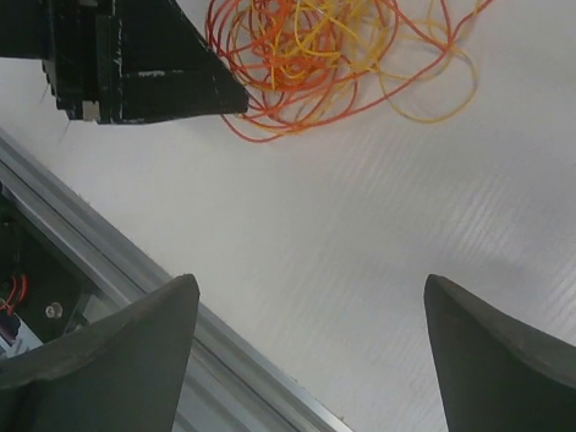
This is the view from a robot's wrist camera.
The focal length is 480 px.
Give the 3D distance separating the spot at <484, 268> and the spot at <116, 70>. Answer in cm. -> 20.9 centimeters
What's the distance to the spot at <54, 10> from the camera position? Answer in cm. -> 19.4 centimeters
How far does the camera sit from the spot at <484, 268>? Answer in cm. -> 25.5 centimeters
